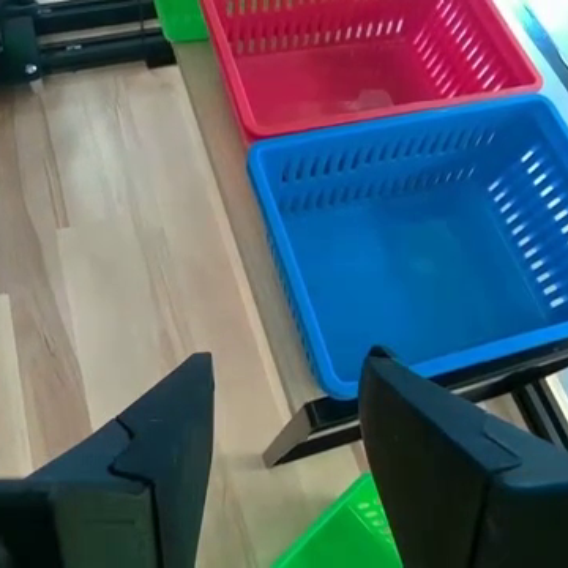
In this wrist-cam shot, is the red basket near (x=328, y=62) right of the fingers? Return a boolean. true
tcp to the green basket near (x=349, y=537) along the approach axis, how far 17.5 centimetres
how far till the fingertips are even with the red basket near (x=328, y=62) 31.7 centimetres
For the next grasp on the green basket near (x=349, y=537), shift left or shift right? right
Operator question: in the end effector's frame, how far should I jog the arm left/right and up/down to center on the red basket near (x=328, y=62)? 5.1 centimetres to the right / 7.7 centimetres up
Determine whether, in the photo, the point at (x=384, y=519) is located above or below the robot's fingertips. below
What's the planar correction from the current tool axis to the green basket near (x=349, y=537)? 6.2 centimetres to the right / 23.4 centimetres down
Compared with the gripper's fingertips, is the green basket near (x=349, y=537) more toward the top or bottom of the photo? bottom
